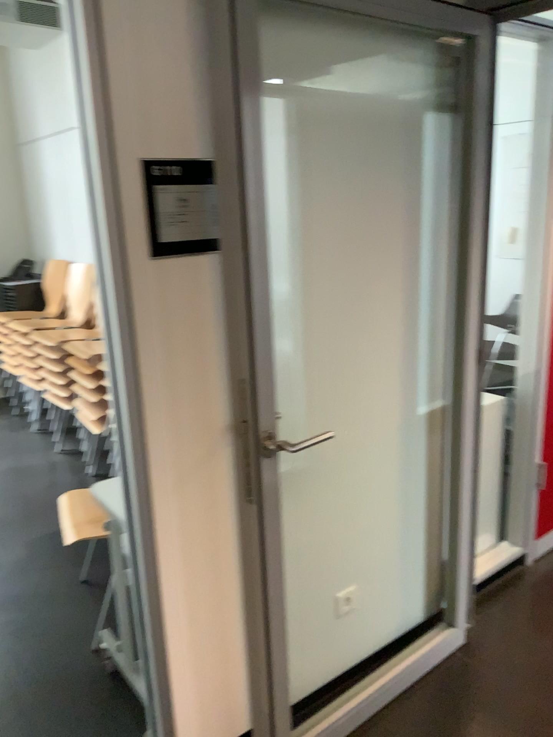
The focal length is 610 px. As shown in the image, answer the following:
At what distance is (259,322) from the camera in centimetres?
150

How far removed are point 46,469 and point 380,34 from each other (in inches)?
126

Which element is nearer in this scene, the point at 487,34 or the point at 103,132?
the point at 103,132

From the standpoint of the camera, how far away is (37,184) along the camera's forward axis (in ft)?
14.2

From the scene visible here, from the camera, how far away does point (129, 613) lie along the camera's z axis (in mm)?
2209

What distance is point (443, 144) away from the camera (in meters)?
1.86

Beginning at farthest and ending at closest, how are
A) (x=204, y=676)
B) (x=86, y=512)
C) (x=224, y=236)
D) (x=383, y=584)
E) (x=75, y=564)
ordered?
1. (x=75, y=564)
2. (x=86, y=512)
3. (x=383, y=584)
4. (x=204, y=676)
5. (x=224, y=236)

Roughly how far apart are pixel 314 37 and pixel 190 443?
3.48 ft

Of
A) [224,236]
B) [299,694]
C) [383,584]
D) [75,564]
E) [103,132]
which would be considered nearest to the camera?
[103,132]

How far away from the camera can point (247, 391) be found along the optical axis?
1.56 m

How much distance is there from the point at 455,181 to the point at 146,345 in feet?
3.70

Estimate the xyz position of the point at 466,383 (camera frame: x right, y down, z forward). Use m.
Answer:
(0.67, 0.08, 2.14)

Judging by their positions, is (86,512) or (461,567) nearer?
(461,567)

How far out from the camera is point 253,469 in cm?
155

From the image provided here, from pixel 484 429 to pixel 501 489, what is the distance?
28 centimetres

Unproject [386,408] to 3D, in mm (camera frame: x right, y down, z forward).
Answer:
(363, 159, 2018)

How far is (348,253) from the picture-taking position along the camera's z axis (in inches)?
69.7

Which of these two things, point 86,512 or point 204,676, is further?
point 86,512

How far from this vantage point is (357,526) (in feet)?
6.68

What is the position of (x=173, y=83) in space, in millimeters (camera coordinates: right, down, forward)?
(-223, -603, 1338)

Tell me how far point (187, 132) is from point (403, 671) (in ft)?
5.97

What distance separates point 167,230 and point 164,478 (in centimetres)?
61

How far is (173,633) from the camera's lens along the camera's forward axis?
1.64m
